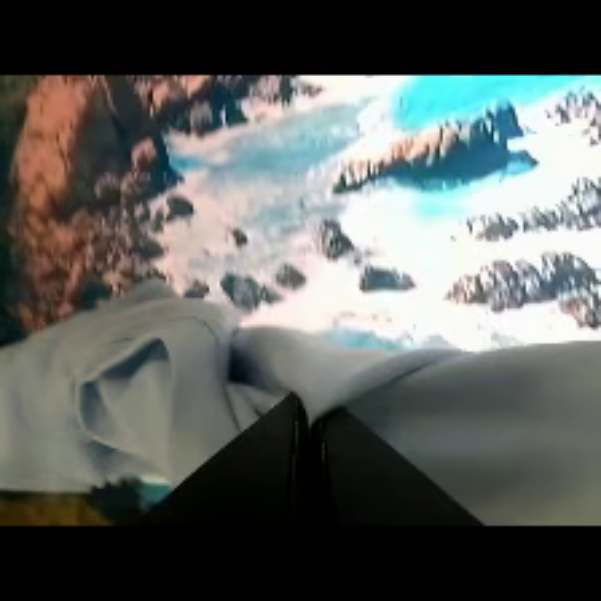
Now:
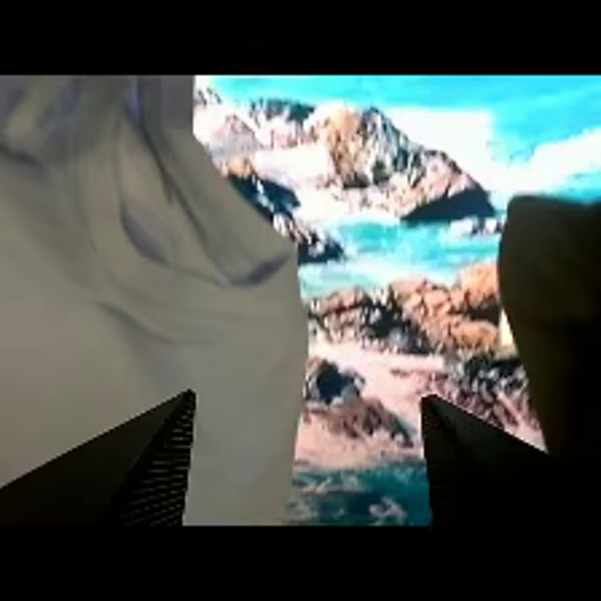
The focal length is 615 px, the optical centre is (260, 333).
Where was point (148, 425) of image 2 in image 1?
on the gripper
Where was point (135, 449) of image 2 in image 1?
on the gripper
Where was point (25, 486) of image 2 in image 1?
on the gripper
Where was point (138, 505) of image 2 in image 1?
on the gripper
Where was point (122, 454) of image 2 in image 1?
on the gripper
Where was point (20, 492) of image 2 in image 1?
on the gripper
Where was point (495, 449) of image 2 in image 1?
on the gripper
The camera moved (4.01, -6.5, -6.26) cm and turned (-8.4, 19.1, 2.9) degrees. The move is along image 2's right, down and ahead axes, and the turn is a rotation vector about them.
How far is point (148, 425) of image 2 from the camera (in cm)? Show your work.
Match in image 1: it moves with the camera, so can't triangulate
Depth: about 15.1 cm
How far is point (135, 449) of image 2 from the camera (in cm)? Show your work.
Match in image 1: it moves with the camera, so can't triangulate
Depth: about 13.7 cm
